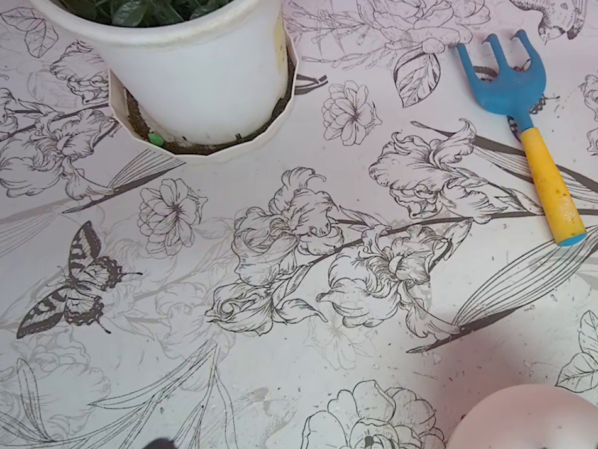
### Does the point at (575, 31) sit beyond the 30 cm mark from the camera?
Yes

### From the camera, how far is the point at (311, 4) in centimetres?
44.6 cm

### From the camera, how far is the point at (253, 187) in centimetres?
38.3 cm

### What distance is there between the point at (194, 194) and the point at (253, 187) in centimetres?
4.9 cm

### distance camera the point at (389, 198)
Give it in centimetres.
36.3 cm

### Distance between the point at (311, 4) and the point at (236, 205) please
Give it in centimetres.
21.9 cm

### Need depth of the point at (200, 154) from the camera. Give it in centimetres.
39.6 cm

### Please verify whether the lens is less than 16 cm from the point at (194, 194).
No

